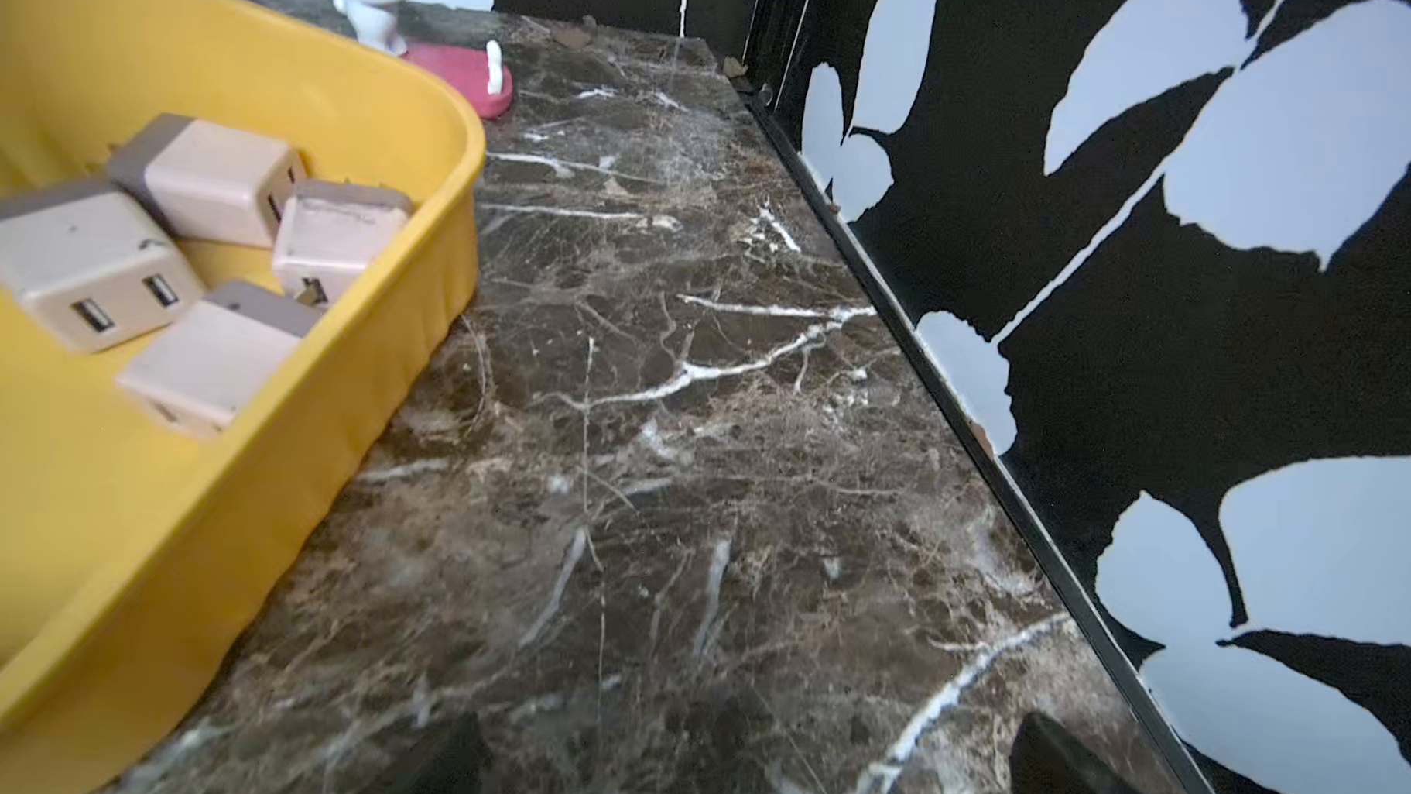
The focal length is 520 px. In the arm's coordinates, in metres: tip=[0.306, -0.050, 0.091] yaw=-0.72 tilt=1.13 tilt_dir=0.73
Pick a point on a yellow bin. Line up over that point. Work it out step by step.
Yellow bin: at (157, 527)
Going straight down, the gripper lands at: (670, 787)
Gap right in the image ≈ -0.114 m
Gap up in the image ≈ 0.030 m
Image right, in the arm's axes = (cos(yaw), sin(yaw)) = (cos(-0.72), sin(-0.72)) = (0.752, -0.659)
Image up, in the arm's axes = (-sin(yaw), cos(yaw)) = (0.659, 0.752)
Move = gap right × image right + gap up × image up = -0.114 × (0.752, -0.659) + 0.030 × (0.659, 0.752) = (-0.066, 0.098) m
New position = tip + move = (0.306, -0.050) + (-0.066, 0.098) = (0.240, 0.048) m
Length of the move = √((-0.066)² + 0.098²) = 0.118 m
Lined up before moving (within 0.02 m)? 0.118 ≥ 0.02, so no
